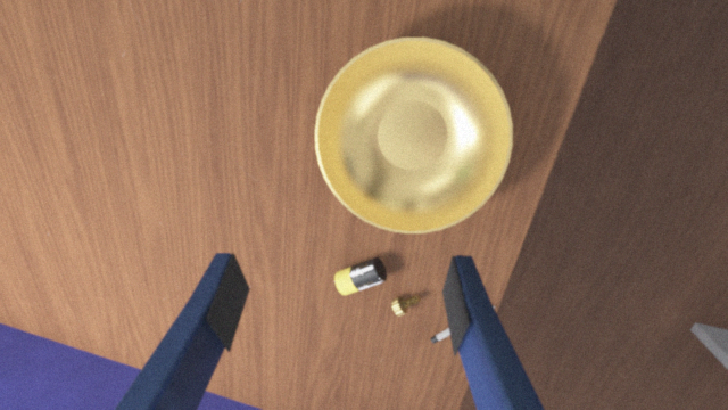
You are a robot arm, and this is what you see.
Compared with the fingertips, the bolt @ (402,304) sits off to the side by 56 mm to the right.
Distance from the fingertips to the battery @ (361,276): 292 mm.
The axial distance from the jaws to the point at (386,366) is 127 mm.
